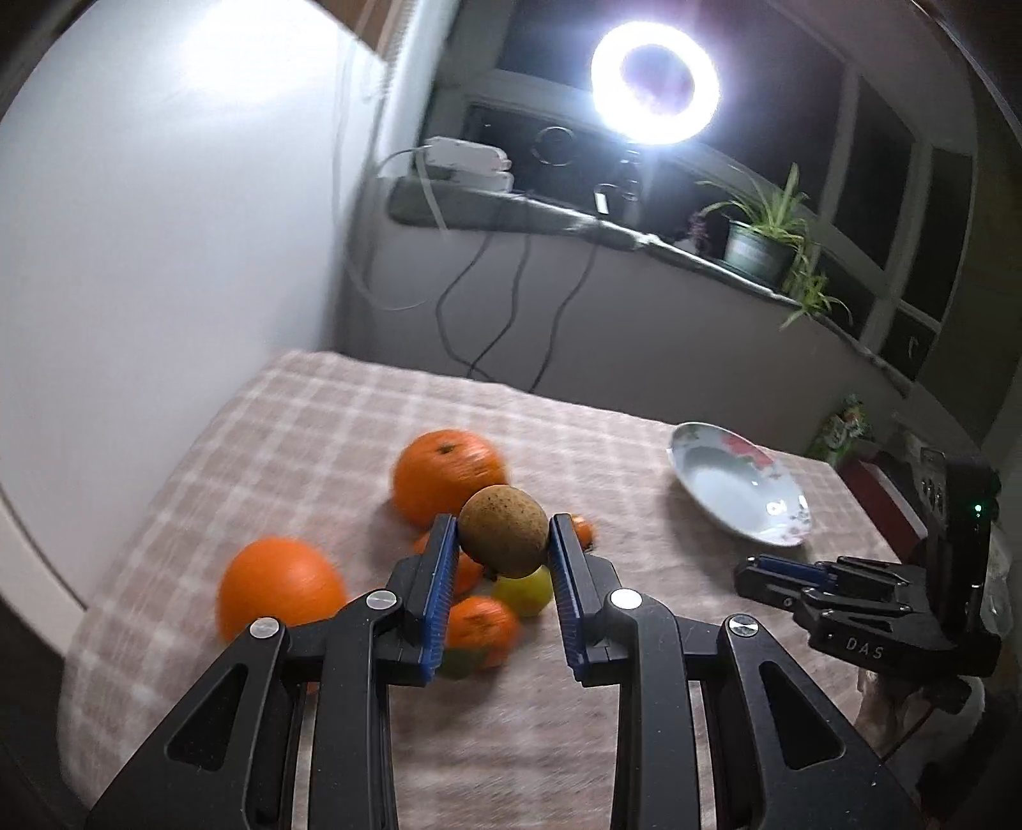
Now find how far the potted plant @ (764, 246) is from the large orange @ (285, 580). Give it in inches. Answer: 34.7 inches
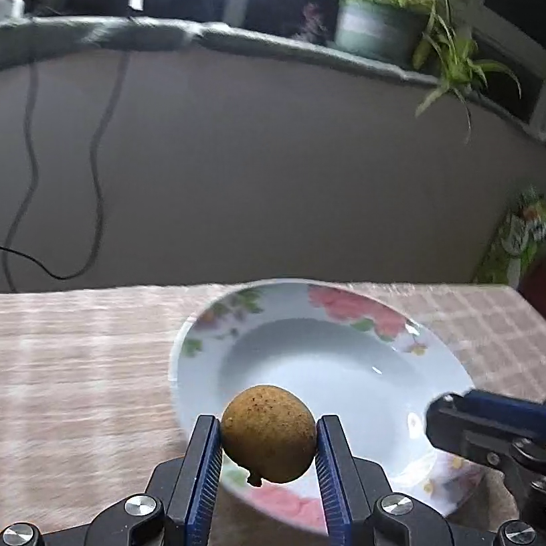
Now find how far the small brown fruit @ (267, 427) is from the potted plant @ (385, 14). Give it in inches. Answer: 25.5 inches
